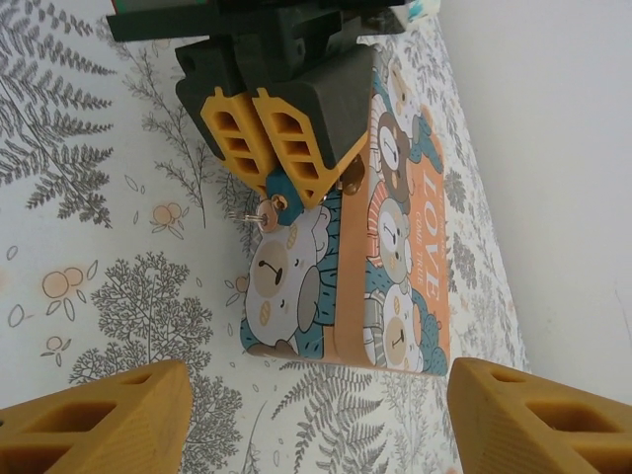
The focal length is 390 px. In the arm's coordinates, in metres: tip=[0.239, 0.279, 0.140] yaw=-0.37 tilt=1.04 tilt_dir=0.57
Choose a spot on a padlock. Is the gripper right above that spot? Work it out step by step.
Padlock: pixel (281, 189)
Where the gripper would land: (124, 370)
Offset right in the image ≈ 0.024 m
Offset up in the image ≈ 0.073 m
Image right, in the arm's axes = (cos(yaw), sin(yaw)) = (cos(-0.37), sin(-0.37)) = (0.932, -0.362)
Image up, in the arm's axes = (-sin(yaw), cos(yaw)) = (0.362, 0.932)
Move = offset right * image right + offset up * image up = 0.024 * (0.932, -0.362) + 0.073 * (0.362, 0.932) = (0.049, 0.059) m
Goal = tip + move = (0.239, 0.279) + (0.049, 0.059) = (0.288, 0.338) m
Distance to move = sqrt(0.049^2 + 0.059^2) = 0.077 m
Lined up (within 0.02 m)? 0.077 >= 0.02, so no
